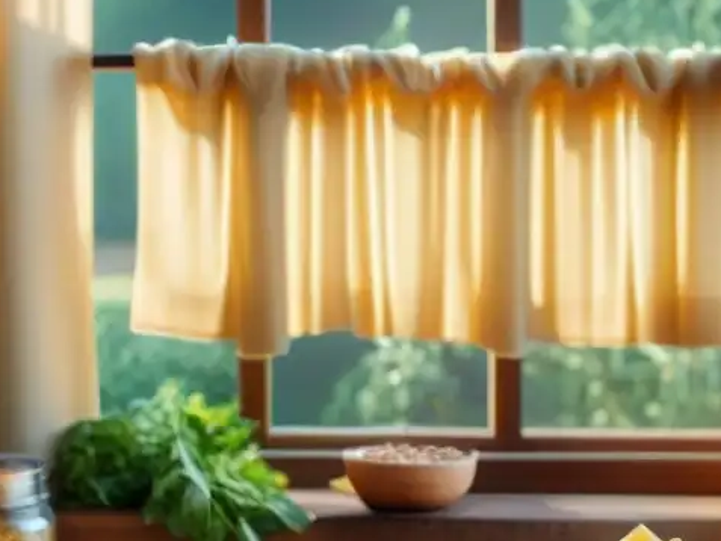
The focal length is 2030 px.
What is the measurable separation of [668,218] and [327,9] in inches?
21.4

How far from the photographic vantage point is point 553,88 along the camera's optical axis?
2567mm

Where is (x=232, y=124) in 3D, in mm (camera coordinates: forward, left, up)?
(2588, 164, 186)

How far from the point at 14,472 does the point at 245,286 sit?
397mm

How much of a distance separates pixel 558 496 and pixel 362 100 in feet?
1.89

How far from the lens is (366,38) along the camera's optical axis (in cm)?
273

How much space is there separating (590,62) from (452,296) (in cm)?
34

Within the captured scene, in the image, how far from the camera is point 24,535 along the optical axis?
235 cm

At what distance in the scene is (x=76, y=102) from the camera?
101 inches

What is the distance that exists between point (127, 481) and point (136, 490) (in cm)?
2

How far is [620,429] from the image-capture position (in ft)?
8.97

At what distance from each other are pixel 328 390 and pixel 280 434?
0.09 meters

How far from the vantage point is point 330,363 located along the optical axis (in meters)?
2.76

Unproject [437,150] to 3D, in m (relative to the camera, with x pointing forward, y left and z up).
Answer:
(2.58, -0.10, 0.15)

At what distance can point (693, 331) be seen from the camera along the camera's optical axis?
2.54 metres

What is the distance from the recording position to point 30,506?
7.76 feet

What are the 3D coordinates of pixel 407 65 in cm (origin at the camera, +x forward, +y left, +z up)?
(255, -6, 26)

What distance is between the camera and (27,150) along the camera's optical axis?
2.51 meters
